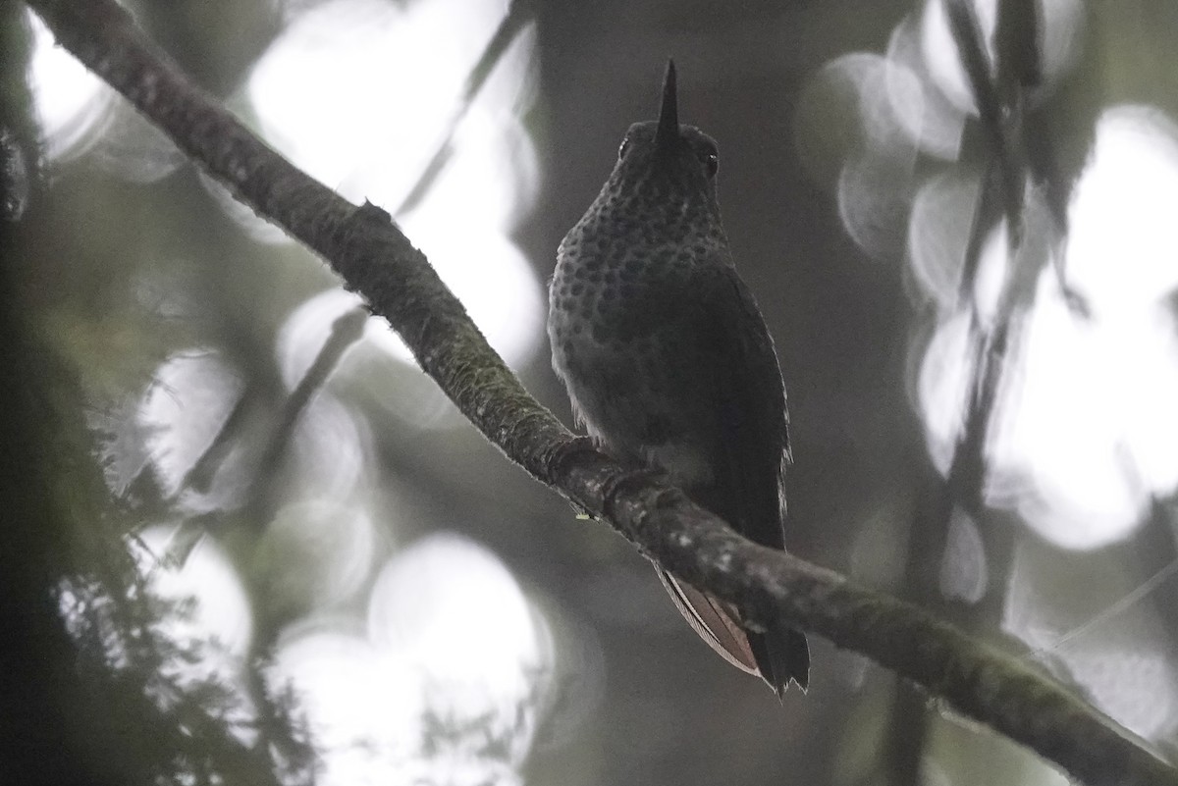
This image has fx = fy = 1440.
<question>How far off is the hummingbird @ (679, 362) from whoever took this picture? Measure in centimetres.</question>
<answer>23.7cm</answer>
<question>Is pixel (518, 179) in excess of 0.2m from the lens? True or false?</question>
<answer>True</answer>
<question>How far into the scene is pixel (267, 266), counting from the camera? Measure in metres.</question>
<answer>0.274m</answer>
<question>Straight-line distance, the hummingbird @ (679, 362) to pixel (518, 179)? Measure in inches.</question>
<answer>3.1in</answer>
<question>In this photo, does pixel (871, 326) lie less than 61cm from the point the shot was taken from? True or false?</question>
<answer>True</answer>
